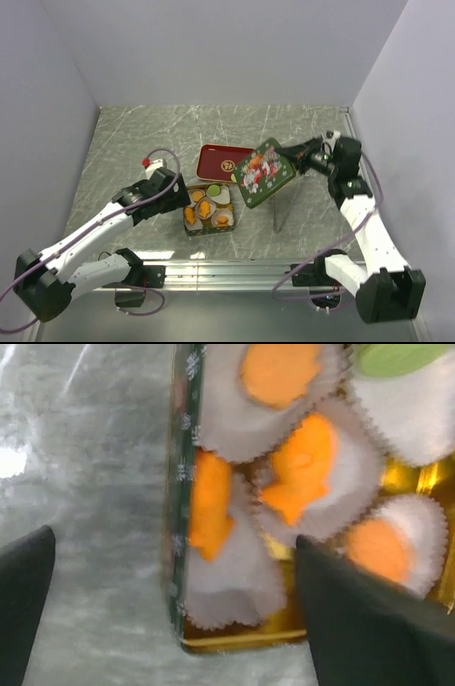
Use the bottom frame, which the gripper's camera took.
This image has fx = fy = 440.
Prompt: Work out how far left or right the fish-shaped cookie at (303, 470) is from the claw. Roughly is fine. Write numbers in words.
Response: seven centimetres right

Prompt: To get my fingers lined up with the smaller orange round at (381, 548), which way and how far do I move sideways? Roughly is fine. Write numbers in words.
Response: twelve centimetres right

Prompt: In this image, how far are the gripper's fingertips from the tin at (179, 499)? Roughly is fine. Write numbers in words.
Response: five centimetres

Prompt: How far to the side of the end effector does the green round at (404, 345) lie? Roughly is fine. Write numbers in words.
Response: eleven centimetres right

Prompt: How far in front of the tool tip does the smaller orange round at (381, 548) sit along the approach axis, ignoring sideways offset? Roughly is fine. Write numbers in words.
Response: six centimetres

